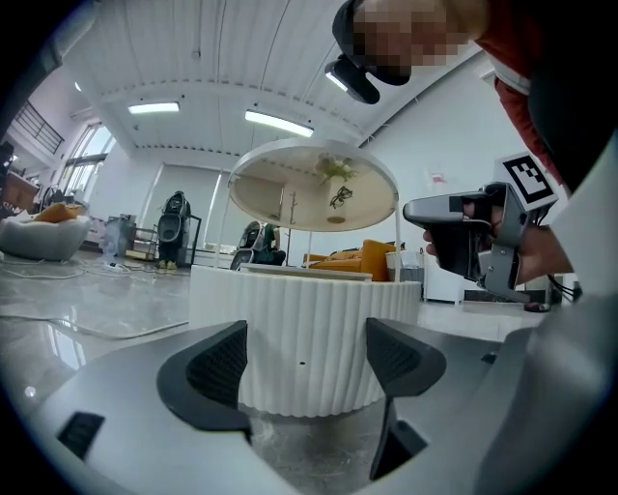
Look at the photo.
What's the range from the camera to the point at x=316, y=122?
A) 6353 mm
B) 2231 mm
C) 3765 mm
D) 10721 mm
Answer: B)
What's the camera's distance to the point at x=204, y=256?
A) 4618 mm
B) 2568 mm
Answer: B)
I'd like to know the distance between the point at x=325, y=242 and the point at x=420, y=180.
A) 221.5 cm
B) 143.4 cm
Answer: A)
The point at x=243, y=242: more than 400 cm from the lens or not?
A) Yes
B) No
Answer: B)
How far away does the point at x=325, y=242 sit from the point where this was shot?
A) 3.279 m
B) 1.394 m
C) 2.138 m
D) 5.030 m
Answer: A)
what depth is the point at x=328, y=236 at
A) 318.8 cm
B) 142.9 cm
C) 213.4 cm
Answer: A)
